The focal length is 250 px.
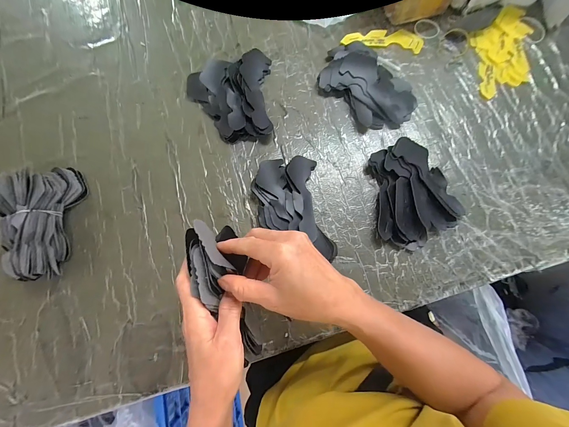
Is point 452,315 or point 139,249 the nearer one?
point 139,249

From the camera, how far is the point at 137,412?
45.6cm

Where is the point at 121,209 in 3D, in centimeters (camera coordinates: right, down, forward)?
(-26.0, -0.6, 40.7)

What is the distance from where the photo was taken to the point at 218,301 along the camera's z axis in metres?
0.252

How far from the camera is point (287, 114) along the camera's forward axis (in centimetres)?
44.6

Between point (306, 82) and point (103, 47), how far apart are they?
39.3cm

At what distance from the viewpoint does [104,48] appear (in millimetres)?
484

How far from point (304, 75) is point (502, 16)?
375mm

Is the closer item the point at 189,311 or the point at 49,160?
the point at 189,311

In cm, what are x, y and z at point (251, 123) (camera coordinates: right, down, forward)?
(-5.6, -15.0, 42.5)

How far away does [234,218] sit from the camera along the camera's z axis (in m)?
0.403

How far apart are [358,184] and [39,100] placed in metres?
0.586

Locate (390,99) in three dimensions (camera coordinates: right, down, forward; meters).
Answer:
(0.181, -0.194, 0.433)

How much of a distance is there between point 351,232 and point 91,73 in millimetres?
550

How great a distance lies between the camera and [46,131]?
438 millimetres

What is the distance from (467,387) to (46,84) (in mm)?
773

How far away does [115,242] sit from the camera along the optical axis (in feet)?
1.294

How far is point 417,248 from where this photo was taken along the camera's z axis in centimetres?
38.0

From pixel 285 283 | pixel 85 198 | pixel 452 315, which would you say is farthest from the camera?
pixel 452 315

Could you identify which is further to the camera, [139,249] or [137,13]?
[137,13]

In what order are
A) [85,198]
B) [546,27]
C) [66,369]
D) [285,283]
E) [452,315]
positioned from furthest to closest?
[452,315] → [546,27] → [85,198] → [66,369] → [285,283]

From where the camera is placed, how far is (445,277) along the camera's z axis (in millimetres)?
368

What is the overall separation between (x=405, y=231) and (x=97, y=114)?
0.551 m
